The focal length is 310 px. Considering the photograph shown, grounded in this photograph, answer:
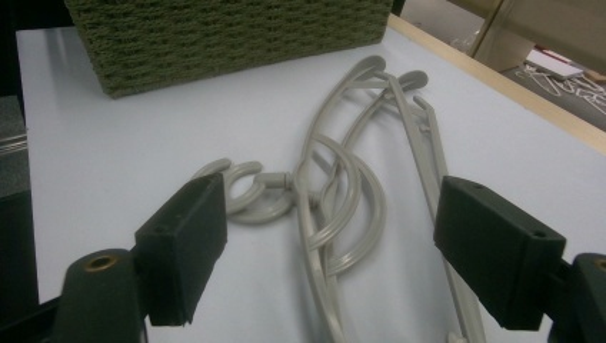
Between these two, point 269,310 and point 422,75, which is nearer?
point 269,310

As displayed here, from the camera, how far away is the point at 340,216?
222 mm

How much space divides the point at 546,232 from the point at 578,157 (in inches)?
13.64

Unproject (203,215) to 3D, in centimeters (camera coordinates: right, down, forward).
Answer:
(-2.6, 1.2, 8.2)

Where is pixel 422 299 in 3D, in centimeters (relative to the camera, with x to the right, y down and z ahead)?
(8.0, 8.6, 20.7)

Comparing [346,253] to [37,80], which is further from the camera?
[37,80]

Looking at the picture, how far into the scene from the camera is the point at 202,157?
10.79 inches

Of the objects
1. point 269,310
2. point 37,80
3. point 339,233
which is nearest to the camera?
point 269,310

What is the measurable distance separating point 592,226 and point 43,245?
1.391 ft

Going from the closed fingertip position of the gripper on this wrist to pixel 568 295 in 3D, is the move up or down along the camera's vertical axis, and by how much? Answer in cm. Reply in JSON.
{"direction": "down", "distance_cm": 1.9}

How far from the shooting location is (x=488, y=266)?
0.080 meters

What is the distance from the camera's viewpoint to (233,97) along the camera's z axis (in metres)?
0.337

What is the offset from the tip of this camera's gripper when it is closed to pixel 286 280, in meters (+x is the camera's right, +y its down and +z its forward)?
(-0.019, 0.066, 0.095)

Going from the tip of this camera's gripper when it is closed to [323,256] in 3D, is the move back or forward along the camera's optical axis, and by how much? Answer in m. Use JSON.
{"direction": "forward", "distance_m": 0.104}

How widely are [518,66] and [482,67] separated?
1965 millimetres

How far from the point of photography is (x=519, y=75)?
1934 millimetres

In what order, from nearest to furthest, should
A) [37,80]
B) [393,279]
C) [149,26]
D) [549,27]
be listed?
[393,279]
[149,26]
[37,80]
[549,27]

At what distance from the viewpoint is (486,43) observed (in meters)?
1.652

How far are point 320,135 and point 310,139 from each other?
0.010 meters

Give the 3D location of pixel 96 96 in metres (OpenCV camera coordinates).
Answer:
(-0.211, -0.077, 0.317)

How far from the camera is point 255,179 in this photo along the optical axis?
24.3 cm

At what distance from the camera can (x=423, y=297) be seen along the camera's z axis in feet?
0.680

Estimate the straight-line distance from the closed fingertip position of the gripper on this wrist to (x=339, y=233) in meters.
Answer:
0.131

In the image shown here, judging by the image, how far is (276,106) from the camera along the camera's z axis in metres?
0.335

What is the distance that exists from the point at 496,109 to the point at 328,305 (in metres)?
0.325

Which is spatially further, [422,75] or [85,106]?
[422,75]

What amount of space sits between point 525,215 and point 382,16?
43.0 centimetres
